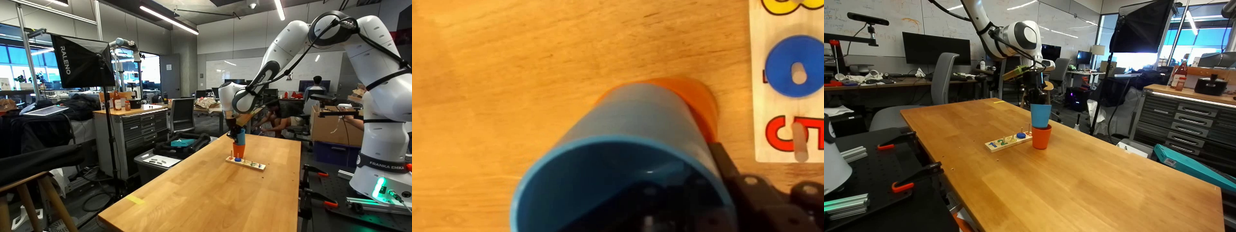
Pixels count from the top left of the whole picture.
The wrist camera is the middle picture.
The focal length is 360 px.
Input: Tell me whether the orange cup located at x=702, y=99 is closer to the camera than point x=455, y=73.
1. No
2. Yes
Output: 2
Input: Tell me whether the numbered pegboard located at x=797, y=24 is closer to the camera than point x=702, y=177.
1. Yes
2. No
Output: 2
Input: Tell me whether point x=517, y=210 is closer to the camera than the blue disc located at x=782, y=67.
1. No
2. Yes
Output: 2
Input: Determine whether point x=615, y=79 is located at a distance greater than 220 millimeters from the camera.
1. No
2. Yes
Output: 2
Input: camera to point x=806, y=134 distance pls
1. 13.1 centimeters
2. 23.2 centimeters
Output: 2
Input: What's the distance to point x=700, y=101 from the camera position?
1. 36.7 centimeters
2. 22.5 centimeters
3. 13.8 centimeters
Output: 2
